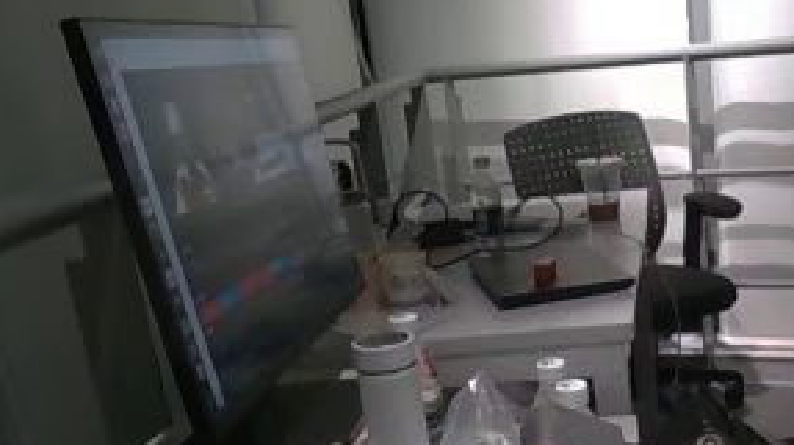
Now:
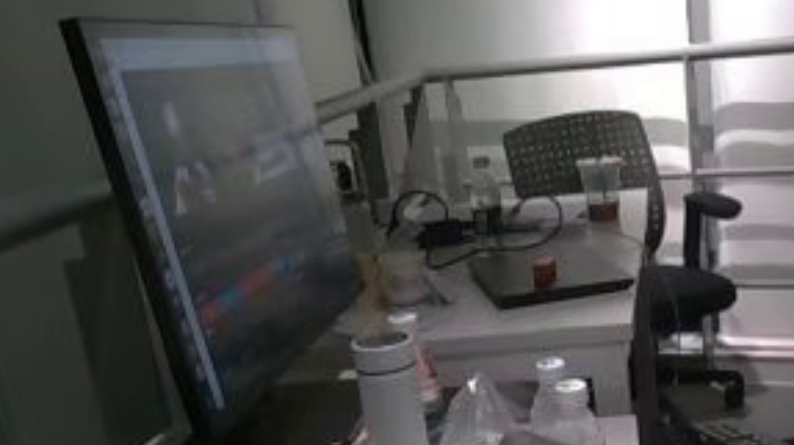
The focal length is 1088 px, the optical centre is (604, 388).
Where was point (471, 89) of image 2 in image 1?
[472, 89]
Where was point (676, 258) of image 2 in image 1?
[676, 258]
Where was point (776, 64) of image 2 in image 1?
[776, 65]
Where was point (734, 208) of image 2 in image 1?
[735, 208]
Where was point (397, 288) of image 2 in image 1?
[397, 288]
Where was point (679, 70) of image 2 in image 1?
[679, 70]
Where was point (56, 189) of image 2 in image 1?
[57, 188]
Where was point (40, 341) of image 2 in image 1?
[40, 341]
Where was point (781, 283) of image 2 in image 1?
[782, 283]
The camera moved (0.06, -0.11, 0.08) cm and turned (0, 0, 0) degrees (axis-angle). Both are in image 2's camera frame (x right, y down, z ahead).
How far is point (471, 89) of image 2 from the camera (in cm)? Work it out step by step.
In image 1: (472, 89)
Lens distortion: small
Without the rotation = (472, 89) rotated by (0, 0, 0) degrees = (472, 89)
Shift in x = 472 - 471 = 1 px, too small to triangulate
Depth: about 340.8 cm
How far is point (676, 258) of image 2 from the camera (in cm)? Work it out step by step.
In image 1: (676, 258)
Lens distortion: small
Without the rotation = (676, 258) rotated by (0, 0, 0) degrees = (676, 258)
Shift in x = 676 - 676 = 0 px, too small to triangulate
Depth: about 338.8 cm
